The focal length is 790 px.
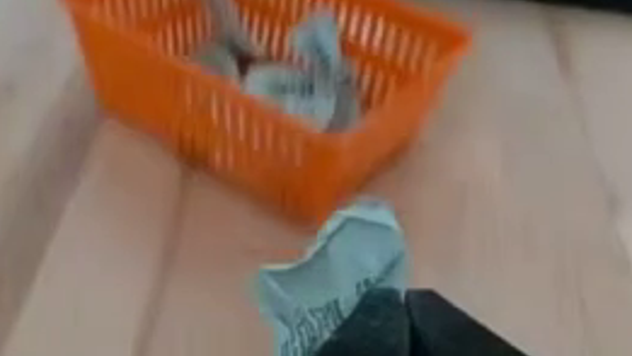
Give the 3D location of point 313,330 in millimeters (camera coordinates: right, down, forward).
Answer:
(0, 23, 117)

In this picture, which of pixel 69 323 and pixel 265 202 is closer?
pixel 69 323

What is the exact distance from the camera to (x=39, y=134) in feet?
1.14

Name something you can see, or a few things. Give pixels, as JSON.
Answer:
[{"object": "crumpled pale green paper packet", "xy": [330, 299]}, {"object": "orange mesh-walled bin", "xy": [265, 61]}]

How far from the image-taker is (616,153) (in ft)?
1.28

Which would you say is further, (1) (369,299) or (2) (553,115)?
(2) (553,115)

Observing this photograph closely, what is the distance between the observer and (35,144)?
0.34 m

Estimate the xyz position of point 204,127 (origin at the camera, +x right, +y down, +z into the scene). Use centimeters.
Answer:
(-4.5, -2.1, 32.1)

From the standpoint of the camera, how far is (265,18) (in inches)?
15.80

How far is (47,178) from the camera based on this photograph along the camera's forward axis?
0.32m

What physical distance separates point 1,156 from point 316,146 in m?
0.14

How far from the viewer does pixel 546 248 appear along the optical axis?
32.9cm

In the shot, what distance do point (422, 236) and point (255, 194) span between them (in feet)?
0.23

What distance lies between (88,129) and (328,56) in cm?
11.5

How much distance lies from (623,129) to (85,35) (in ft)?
0.89

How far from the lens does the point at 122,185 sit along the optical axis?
1.070 ft

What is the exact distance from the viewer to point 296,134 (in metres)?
0.29

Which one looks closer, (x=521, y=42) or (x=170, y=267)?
(x=170, y=267)
